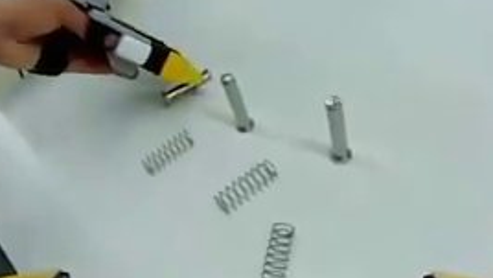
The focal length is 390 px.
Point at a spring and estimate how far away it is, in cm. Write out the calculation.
Location: (241, 190)
Opposite edges: (220, 205), (274, 167)
Size in pixels = sqrt((274 - 220)**2 + (205 - 167)**2) = 66 px
Actual size ~ 5.3 cm
Distance = focal length * actual size / size in pixels = 390 * 5.3 / 66 = 31.3 cm
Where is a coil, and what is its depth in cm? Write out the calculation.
Location: (179, 144)
Opposite edges: (146, 168), (191, 136)
Size in pixels = sqrt((191 - 146)**2 + (168 - 136)**2) = 55 px
Actual size ~ 5.3 cm
Distance = focal length * actual size / size in pixels = 390 * 5.3 / 55 = 37.6 cm
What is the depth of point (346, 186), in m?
0.28
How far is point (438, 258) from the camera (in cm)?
21.1
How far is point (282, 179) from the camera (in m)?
0.30
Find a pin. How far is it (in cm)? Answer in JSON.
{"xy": [245, 122], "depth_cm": 35.1}
